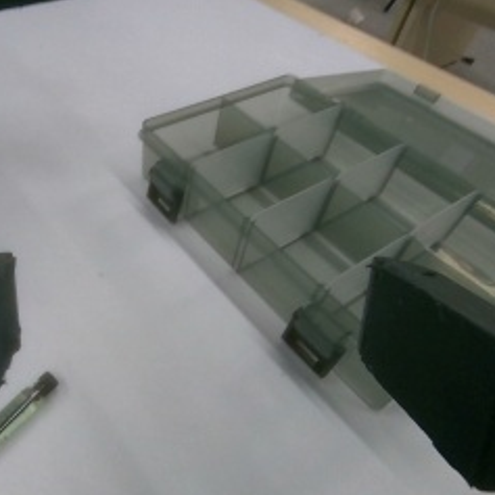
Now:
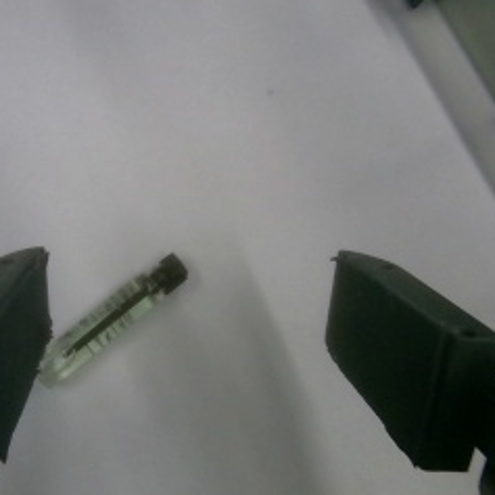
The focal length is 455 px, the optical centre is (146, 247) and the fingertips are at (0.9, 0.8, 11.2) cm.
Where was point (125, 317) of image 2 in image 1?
[17, 420]
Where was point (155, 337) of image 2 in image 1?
[40, 431]
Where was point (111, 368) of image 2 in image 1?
[8, 460]
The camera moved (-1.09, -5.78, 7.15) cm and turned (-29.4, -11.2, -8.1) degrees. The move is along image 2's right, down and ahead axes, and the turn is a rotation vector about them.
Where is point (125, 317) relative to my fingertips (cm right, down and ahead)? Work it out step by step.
Match in image 1: (17, 420)
Lens distortion: small
Corrected for the turn = (17, 420) rotated by (29.4, 11.2, 8.1) degrees = (109, 165)
Shift in y = 165 − 317 = -152 px
Pixels from centre = 165 − 247 = -82 px
Depth = (focal length × move down − pixels from centre × move ahead) ÷ shift = (455 × (-5.78) − (-82) × 7.15) ÷ (-152) = (-2629.9 − (-586.3)) ÷ (-152) = -2043.6 ÷ (-152) = 13.4 cm
Right of the camera = (x − centre x) × depth ÷ focal length = (125 − 146) × 13.4 ÷ 455 = -0.6 cm
Down from the camera = (y − centre y) × depth ÷ focal length = (317 − 247) × 13.4 ÷ 455 = 2.1 cm
Offset = (right, down, depth) − fingertips = (-0.6, 2.1, 13.4) − (0.9, 0.8, 11.2) = (-1.5, 1.3, 2.2) cm
If I closed now, would that point be between the fingertips? no
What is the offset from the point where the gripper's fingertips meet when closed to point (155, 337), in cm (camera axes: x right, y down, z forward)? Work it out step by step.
Match in image 1: (40, 431)
Lens distortion: small
Corrected for the turn = (40, 431) rotated by (29.4, 11.2, 8.1) degrees = (129, 177)
Shift in y = 177 − 337 = -160 px
Pixels from centre = 177 − 247 = -70 px
Depth = (focal length × move down − pixels from centre × move ahead) ÷ shift = (455 × (-5.78) − (-70) × 7.15) ÷ (-160) = (-2629.9 − (-500.5)) ÷ (-160) = -2129.4 ÷ (-160) = 13.3 cm
Right of the camera = (x − centre x) × depth ÷ focal length = (155 − 146) × 13.3 ÷ 455 = 0.3 cm
Down from the camera = (y − centre y) × depth ÷ focal length = (337 − 247) × 13.3 ÷ 455 = 2.6 cm
Offset = (right, down, depth) − fingertips = (0.3, 2.6, 13.3) − (0.9, 0.8, 11.2) = (-0.6, 1.8, 2.1) cm
If I closed now, would that point be between the fingertips? no
